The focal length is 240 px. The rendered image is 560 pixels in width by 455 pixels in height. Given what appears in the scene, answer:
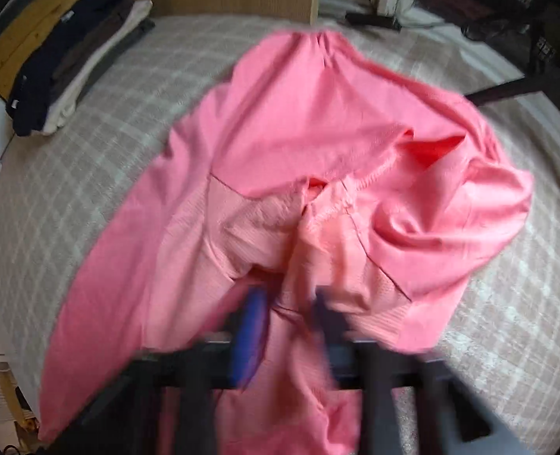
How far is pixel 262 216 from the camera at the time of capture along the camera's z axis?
0.139 metres

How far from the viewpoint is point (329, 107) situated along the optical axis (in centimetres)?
17.2

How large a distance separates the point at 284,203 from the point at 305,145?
0.051 meters

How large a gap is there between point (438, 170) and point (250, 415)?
19.4cm

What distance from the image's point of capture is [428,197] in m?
0.131

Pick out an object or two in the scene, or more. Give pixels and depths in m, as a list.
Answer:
- bed blanket [102, 133]: 0.213 m

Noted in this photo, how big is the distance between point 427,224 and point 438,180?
0.097ft

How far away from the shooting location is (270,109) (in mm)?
169

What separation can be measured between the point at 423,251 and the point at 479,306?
0.303ft

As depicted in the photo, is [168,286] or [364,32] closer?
[168,286]

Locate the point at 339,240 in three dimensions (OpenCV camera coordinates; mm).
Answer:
(33, 7, 130)

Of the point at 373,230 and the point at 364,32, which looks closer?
the point at 373,230

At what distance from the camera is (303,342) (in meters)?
0.121

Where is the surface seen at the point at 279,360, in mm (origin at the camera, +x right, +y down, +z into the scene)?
(-1, 73, 118)

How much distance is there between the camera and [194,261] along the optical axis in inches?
5.64

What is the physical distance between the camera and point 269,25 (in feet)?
0.731

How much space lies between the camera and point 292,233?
0.448ft

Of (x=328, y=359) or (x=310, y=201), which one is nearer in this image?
(x=328, y=359)
